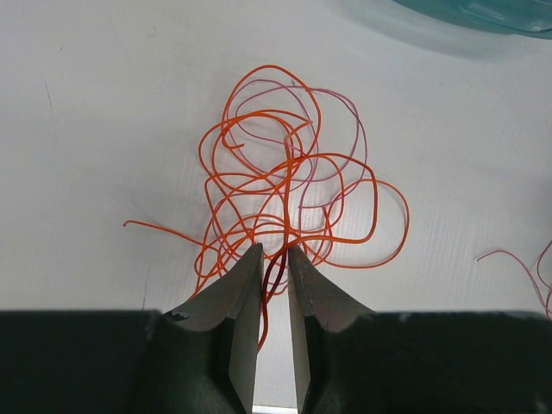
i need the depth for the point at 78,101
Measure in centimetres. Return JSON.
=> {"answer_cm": 24.9}
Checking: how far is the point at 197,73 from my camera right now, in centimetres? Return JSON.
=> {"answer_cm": 26.2}
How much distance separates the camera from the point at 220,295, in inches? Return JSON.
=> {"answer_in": 3.5}
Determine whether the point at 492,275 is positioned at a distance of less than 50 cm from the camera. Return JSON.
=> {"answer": true}
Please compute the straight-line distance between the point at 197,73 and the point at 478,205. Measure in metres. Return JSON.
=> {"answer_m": 0.273}
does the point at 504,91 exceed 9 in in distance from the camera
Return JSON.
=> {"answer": true}
